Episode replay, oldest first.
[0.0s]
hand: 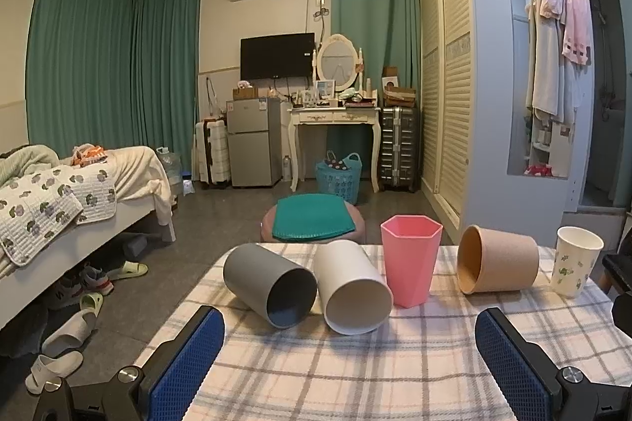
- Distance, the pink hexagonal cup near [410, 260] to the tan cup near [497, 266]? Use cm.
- 10.9cm
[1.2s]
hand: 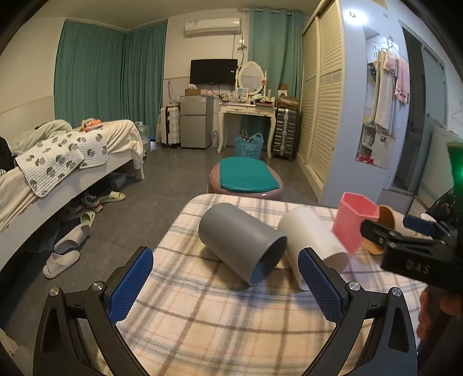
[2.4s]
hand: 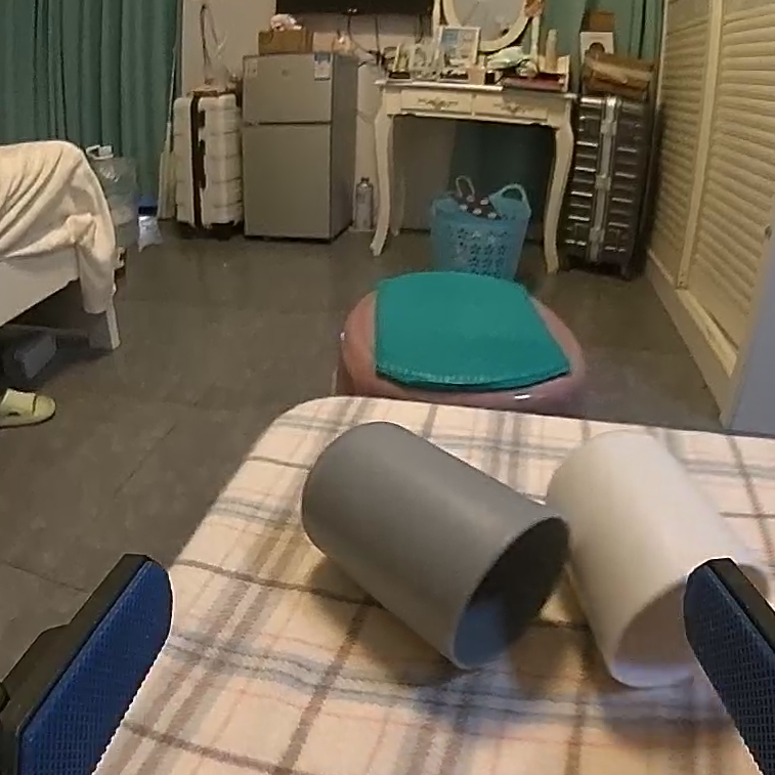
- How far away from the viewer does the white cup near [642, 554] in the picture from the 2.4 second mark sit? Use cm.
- 21.5cm
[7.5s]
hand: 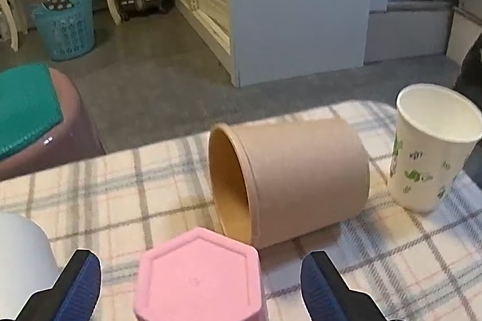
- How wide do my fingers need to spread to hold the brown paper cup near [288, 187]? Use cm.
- 7.6cm
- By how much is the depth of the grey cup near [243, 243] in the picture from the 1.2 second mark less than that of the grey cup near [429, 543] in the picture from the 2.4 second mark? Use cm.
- 3.8cm
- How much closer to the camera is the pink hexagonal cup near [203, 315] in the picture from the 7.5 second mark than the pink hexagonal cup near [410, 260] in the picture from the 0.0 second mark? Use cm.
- 20.4cm
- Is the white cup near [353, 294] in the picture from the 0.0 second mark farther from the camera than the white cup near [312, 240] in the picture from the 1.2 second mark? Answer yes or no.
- yes
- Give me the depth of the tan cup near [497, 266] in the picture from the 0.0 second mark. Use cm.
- 32.9cm
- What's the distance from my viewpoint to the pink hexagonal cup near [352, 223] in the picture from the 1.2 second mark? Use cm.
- 18.7cm
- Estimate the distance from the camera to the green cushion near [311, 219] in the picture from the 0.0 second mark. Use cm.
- 73.5cm
